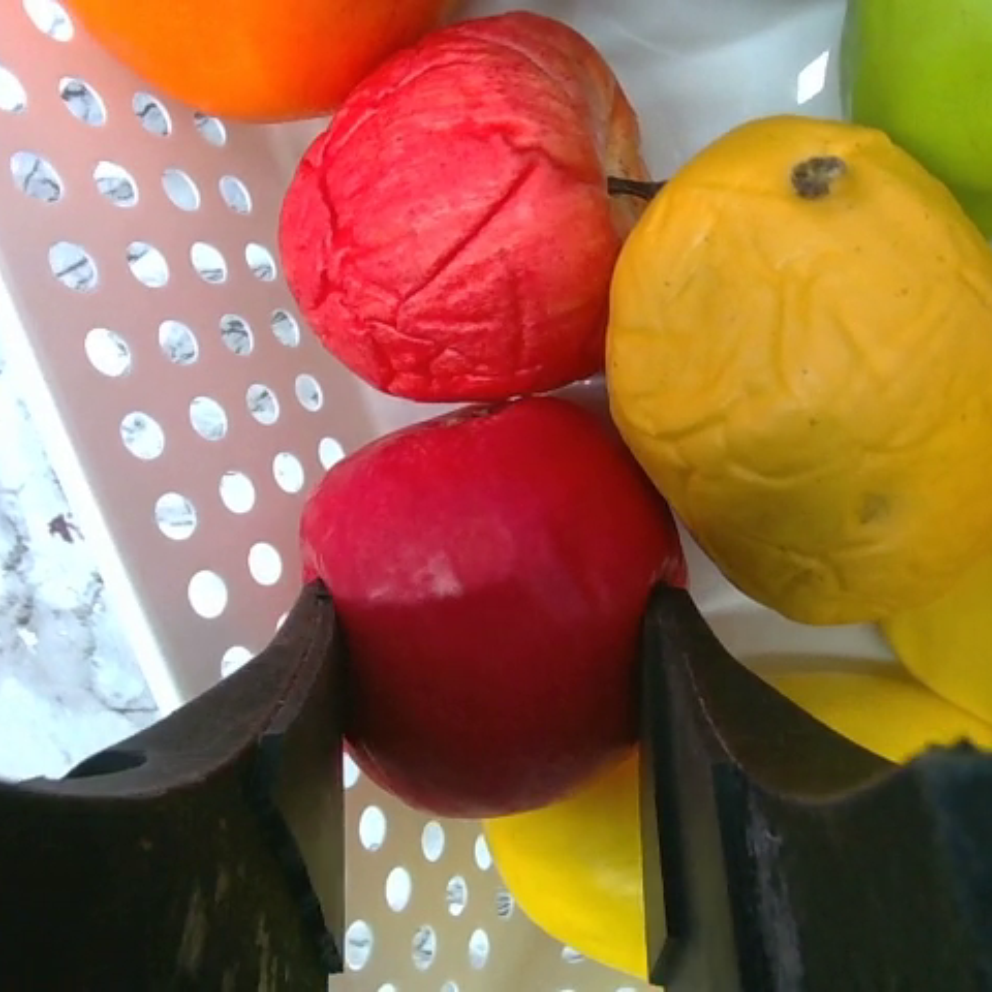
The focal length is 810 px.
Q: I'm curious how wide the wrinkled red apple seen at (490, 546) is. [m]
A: approximately 0.056 metres
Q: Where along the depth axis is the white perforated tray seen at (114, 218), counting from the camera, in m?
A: approximately 0.143 metres
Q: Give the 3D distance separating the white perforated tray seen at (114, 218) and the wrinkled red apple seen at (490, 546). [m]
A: approximately 0.093 metres
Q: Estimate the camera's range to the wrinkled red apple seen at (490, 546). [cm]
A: approximately 11.9 centimetres
